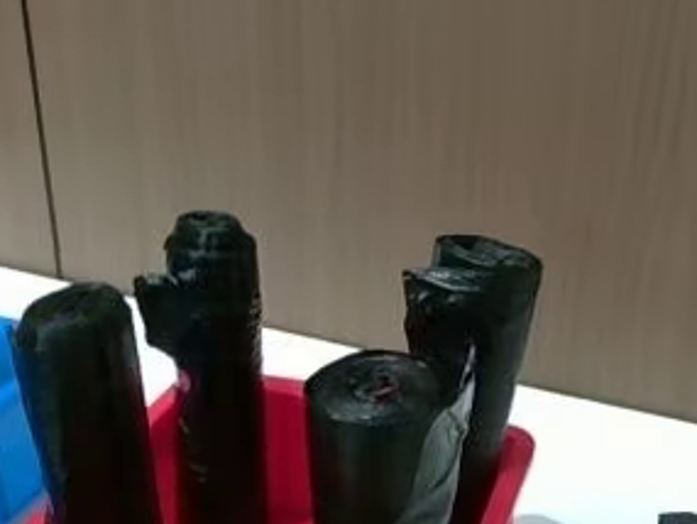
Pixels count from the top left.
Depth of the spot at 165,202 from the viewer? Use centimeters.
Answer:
69.2 cm
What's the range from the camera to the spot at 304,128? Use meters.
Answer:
0.622 m
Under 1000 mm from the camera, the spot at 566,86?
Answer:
yes
